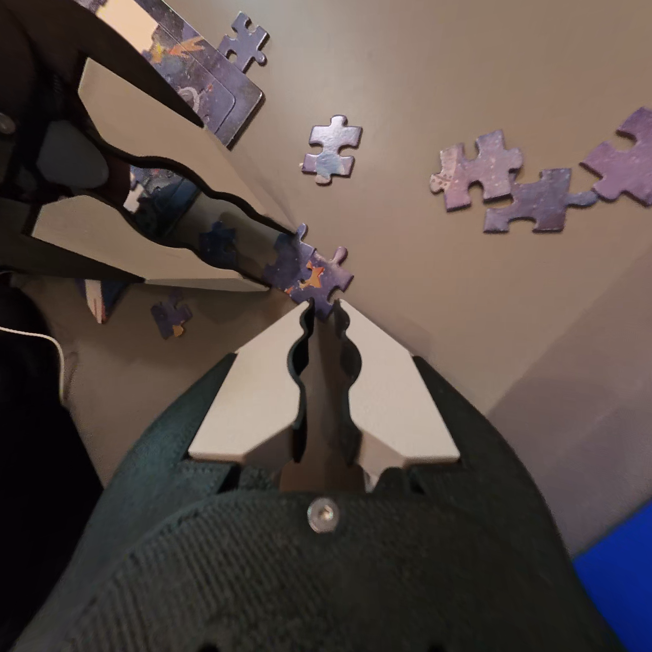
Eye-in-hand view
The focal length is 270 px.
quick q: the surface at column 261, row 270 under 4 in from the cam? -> No.
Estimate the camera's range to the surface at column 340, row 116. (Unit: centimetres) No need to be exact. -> About 16 cm.
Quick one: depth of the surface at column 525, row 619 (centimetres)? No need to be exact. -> About 4 cm.
